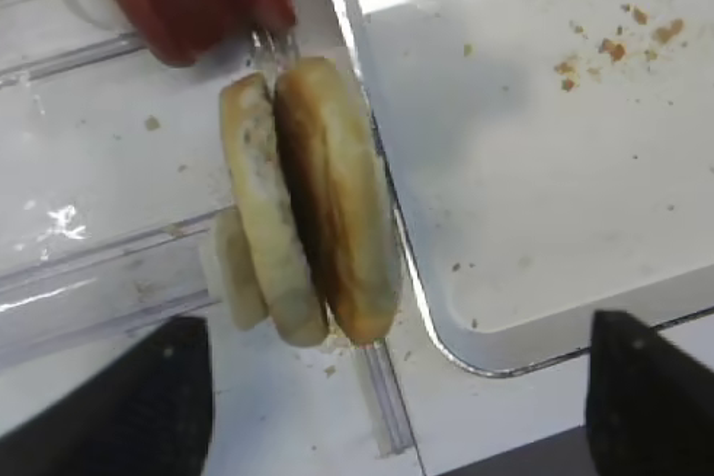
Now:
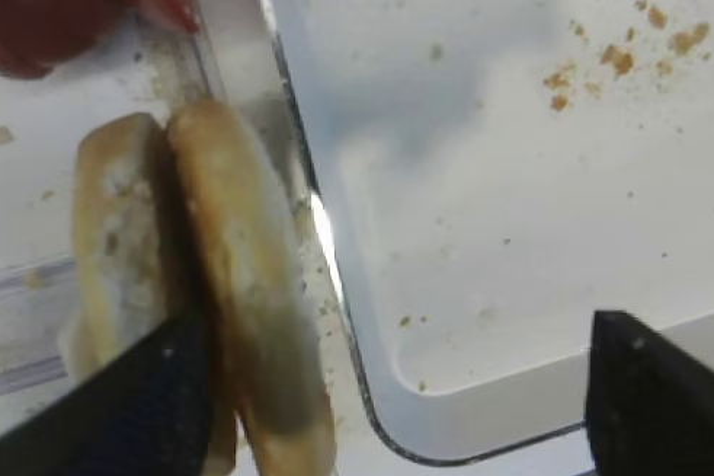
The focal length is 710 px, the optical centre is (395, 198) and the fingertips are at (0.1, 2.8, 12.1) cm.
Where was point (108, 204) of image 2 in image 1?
[245, 113]
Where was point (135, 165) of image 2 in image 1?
[261, 91]
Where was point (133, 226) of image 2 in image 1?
[260, 127]
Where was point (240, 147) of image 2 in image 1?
[330, 68]
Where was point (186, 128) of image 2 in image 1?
[291, 71]
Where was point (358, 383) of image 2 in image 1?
[422, 314]
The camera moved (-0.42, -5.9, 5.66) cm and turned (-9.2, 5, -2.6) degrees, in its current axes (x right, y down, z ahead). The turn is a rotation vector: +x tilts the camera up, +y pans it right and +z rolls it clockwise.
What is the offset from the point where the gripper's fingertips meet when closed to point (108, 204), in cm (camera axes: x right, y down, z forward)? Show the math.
Match in image 1: (245, 113)
Lens distortion: small
With the camera's turn undone = (245, 113) rotated by (9.2, -5, 2.6) degrees = (179, -18)
Disparity in y = -18 - 204 = -222 px
Pixels from centre = -18 - 198 = -216 px
Depth = (focal length × move down - pixels from centre × move ahead) / disparity = (710 × (-5.9) - (-216) × 5.66) / (-222) = (-4189 - (-1222.56)) / (-222) = -2966.44 / (-222) = 13.4 cm
Right of the camera = (x - centre x) × depth / focal length = (108 - 395) × 13.4 / 710 = -5.4 cm
Down from the camera = (y - centre y) × depth / focal length = (204 - 198) × 13.4 / 710 = 0.1 cm
From the fingertips = (right, down, depth) - fingertips = (-5.4, 0.1, 13.4) - (0.1, 2.8, 12.1) = (-5.5, -2.7, 1.3) cm
Between the fingers? no
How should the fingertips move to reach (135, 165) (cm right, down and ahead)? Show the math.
Match in image 1: (261, 91)
Lens distortion: small
With the camera's turn undone = (261, 91) rotated by (9.2, -5, 2.6) degrees = (197, -41)
Disparity in y = -41 - 165 = -206 px
Pixels from centre = -41 - 198 = -239 px
Depth = (focal length × move down - pixels from centre × move ahead) / disparity = (710 × (-5.9) - (-239) × 5.66) / (-206) = (-4189 - (-1352.74)) / (-206) = -2836.26 / (-206) = 13.8 cm
Right of the camera = (x - centre x) × depth / focal length = (135 - 395) × 13.8 / 710 = -5.1 cm
Down from the camera = (y - centre y) × depth / focal length = (165 - 198) × 13.8 / 710 = -0.6 cm
From the fingertips = (right, down, depth) - fingertips = (-5.1, -0.6, 13.8) - (0.1, 2.8, 12.1) = (-5.2, -3.4, 1.7) cm
Between the fingers? no
